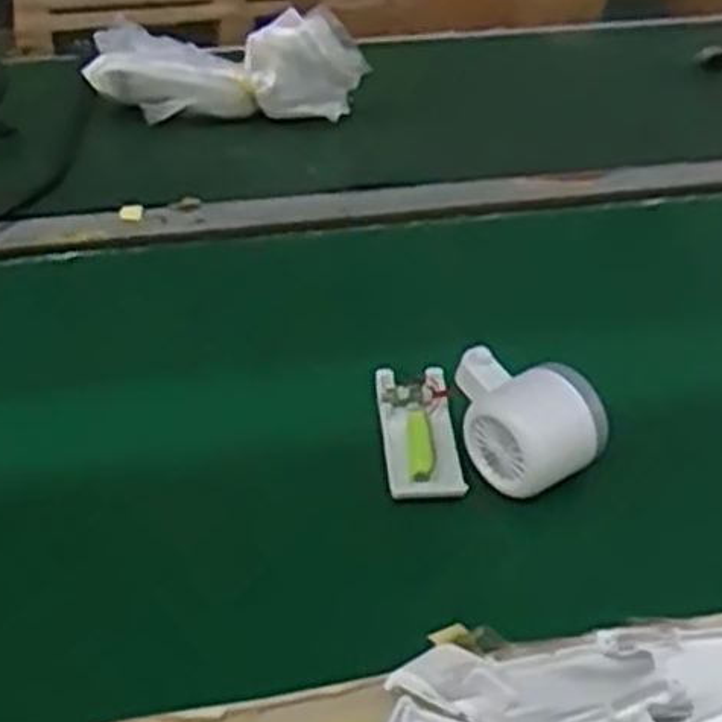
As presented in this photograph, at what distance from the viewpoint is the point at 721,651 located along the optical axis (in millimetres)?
445

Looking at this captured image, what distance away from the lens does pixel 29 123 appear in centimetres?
91.4

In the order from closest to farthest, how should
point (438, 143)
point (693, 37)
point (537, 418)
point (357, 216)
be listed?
point (537, 418) < point (357, 216) < point (438, 143) < point (693, 37)

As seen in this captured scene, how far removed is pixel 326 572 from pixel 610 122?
60.1cm

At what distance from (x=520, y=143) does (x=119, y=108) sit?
360 mm

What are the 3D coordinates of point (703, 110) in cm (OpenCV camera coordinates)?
(32.1, -23.5, 103.5)

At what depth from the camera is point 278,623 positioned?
0.60 meters

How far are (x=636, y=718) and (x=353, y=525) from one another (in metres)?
0.22

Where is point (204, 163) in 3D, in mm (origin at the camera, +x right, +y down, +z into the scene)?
(-132, -166, 923)

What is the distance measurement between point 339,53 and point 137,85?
0.566 feet

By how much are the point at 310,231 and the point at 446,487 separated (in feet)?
0.98

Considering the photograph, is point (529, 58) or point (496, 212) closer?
point (496, 212)

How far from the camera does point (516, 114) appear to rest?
1.01m

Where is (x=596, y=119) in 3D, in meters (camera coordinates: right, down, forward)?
(0.221, -0.227, 1.032)

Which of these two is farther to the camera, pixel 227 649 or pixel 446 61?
pixel 446 61

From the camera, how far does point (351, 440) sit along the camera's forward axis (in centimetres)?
60.9

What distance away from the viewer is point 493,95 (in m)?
1.02

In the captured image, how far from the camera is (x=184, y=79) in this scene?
0.93m

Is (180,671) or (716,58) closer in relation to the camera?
(180,671)

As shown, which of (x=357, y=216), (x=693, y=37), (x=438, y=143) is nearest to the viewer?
(x=357, y=216)

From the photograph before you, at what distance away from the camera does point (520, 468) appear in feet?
1.87

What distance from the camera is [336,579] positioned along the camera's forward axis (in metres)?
0.61

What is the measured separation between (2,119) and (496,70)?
44.8cm
